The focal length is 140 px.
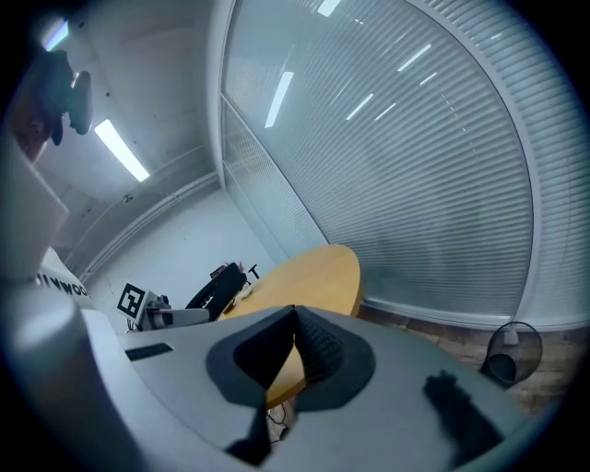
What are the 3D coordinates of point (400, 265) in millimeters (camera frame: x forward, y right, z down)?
(647, 570, 160)

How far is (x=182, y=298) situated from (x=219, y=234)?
159.6 cm

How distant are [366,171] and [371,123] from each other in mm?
193

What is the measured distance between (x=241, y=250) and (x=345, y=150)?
2730 mm

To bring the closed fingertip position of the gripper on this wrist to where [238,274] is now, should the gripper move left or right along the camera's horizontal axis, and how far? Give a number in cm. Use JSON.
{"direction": "left", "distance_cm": 11.3}

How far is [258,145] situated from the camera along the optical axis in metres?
0.963

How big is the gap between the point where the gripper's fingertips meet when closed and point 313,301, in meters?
0.332

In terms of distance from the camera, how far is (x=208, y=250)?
261.3cm

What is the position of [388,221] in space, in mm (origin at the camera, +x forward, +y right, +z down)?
(577, 431, -65)

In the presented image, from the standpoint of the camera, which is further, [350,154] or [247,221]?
[247,221]

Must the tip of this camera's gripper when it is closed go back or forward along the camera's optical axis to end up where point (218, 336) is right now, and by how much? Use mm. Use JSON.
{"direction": "back", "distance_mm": 49}

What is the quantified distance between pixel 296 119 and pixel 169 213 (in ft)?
10.984

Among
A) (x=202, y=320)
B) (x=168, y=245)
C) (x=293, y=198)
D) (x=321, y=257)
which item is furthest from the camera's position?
(x=168, y=245)

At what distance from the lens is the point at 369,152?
0.466 metres

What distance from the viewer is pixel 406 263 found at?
0.611 meters

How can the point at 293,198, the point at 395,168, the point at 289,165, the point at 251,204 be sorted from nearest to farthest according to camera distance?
the point at 395,168
the point at 289,165
the point at 293,198
the point at 251,204

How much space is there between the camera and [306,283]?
1.771 feet

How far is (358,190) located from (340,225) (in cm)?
27.8

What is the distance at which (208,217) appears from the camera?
2.697m

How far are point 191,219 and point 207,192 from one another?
2.342ft

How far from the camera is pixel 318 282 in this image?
1.612 ft

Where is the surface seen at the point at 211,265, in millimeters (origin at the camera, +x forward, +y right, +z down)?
(2584, -1729, 623)

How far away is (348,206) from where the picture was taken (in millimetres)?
714

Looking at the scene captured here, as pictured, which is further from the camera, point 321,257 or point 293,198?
point 293,198

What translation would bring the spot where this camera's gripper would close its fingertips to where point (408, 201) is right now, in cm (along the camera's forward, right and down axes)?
(34.7, 45.2, -18.8)

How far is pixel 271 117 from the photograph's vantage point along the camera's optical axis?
0.703 m

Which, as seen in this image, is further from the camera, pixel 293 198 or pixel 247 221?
pixel 247 221
